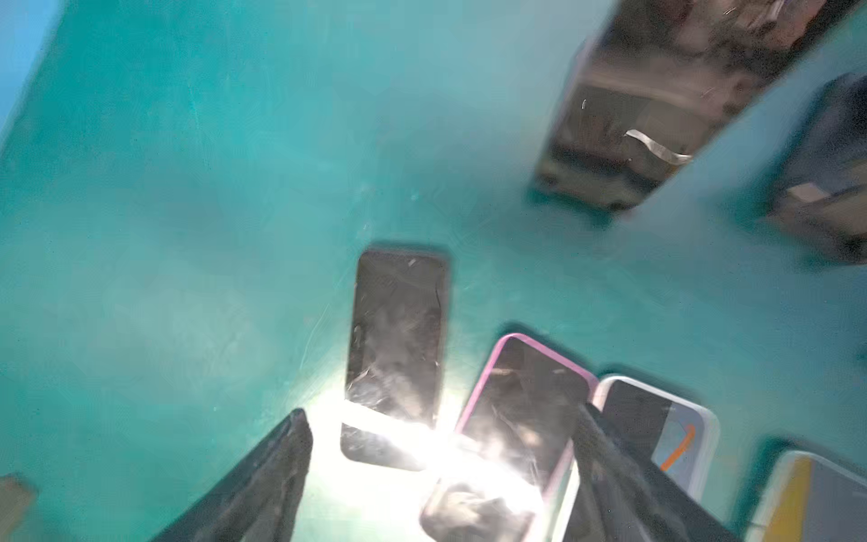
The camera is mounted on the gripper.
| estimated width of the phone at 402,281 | 7 cm. |
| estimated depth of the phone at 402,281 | 24 cm. |
